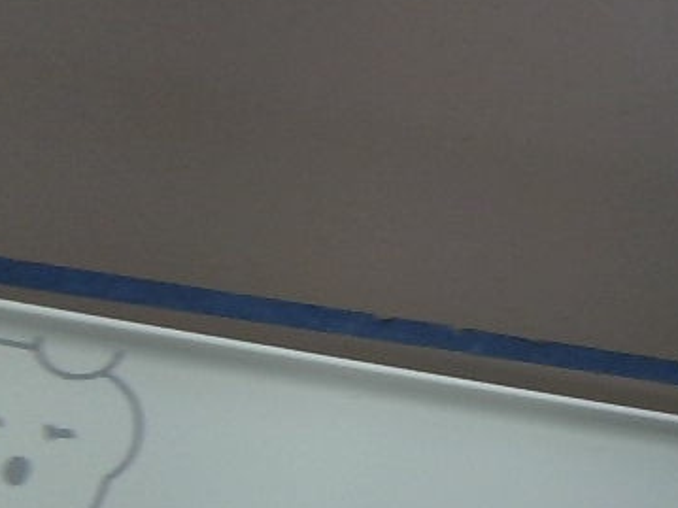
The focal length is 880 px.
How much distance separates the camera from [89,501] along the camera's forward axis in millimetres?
332

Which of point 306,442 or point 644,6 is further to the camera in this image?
point 644,6

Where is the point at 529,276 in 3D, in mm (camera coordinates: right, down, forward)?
(78, 9, 353)

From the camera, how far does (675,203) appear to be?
0.360m

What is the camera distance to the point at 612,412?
13.47 inches

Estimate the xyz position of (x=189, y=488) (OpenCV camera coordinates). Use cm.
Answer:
(-5.5, 8.8, 33.5)

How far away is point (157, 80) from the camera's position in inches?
13.69

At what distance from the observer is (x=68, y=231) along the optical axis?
1.119ft

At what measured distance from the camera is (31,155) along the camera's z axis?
13.47 inches

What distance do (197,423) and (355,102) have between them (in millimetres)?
139

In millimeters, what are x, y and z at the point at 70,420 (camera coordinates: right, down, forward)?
(-98, 61, 334)

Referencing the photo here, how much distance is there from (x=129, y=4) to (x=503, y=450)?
8.93 inches

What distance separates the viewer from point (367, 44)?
1.163 ft

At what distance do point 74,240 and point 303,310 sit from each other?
8.9 cm

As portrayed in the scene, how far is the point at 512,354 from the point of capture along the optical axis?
1.149 ft

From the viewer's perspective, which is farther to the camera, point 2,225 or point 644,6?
point 644,6

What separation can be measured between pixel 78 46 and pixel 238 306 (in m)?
0.116

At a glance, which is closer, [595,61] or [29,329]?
[29,329]

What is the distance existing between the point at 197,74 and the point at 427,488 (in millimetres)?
185

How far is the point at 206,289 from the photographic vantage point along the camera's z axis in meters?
0.343

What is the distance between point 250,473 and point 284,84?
151 millimetres
